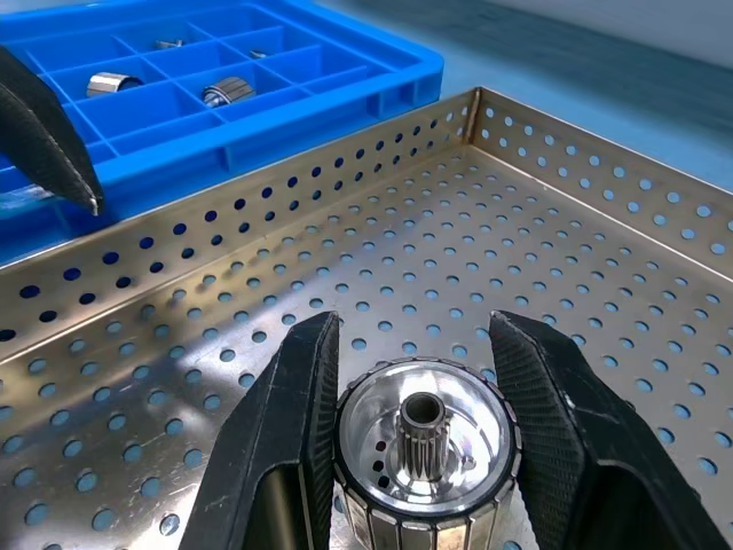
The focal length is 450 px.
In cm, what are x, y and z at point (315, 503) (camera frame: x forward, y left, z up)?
(6.3, 0.6, -3.2)

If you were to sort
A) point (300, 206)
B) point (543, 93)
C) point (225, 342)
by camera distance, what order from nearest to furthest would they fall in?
point (225, 342)
point (300, 206)
point (543, 93)

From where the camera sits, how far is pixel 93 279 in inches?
7.22

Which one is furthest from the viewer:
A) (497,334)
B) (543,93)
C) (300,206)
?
(543,93)

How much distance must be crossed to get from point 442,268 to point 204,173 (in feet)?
0.387

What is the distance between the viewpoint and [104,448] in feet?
0.506

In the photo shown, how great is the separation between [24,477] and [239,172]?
0.142m

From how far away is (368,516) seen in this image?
0.073 metres

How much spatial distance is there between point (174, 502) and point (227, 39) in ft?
1.035

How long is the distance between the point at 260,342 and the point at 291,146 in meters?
0.099

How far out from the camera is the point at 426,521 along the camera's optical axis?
7.0cm

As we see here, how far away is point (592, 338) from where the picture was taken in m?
0.190

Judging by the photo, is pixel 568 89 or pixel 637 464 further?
pixel 568 89

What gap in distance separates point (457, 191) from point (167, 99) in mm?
186

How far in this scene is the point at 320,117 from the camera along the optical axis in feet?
0.731

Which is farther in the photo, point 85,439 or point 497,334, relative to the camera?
point 85,439

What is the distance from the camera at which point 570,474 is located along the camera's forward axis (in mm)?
62

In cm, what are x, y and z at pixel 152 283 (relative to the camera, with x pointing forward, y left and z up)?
(20.5, 9.4, -0.4)

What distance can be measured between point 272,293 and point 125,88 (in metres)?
0.174

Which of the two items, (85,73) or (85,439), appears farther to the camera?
(85,73)

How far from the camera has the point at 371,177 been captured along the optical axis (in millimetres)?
264

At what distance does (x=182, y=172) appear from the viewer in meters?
0.193

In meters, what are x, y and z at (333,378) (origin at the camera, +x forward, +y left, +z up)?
(0.087, 0.005, -0.020)
